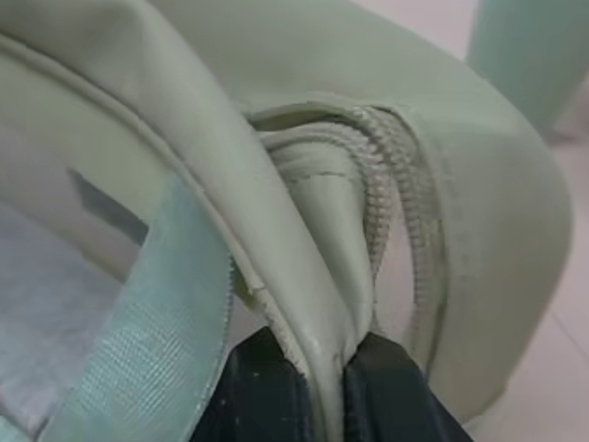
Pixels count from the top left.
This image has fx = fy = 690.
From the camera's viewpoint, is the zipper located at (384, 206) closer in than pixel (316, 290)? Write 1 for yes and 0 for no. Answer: 0
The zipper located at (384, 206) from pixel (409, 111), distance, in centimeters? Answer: 1.7 centimetres
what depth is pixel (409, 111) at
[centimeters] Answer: 11.3 centimetres
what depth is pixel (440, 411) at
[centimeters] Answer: 7.3 centimetres
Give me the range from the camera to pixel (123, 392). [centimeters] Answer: 11.4 centimetres
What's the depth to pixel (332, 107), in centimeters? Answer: 11.3 centimetres
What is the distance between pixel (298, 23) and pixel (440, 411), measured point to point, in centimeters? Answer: 7.9 centimetres
